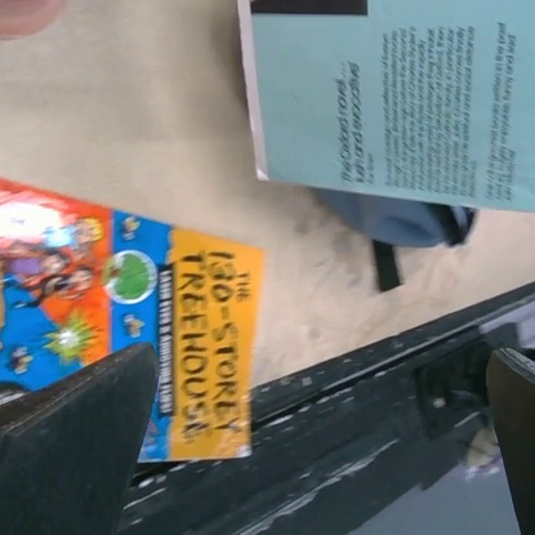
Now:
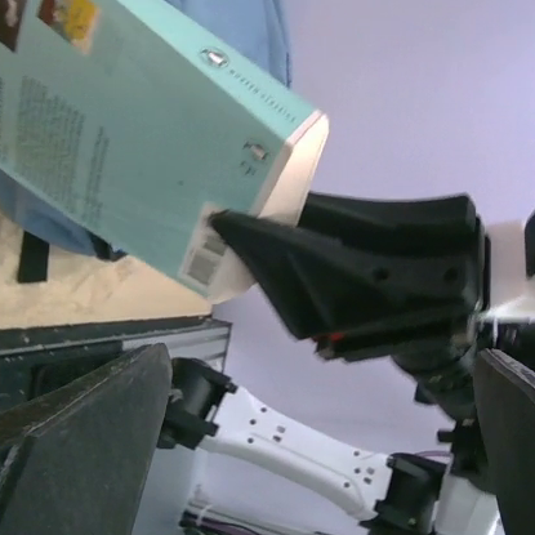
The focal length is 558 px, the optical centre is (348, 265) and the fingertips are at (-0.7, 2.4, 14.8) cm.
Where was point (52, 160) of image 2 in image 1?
[435, 131]
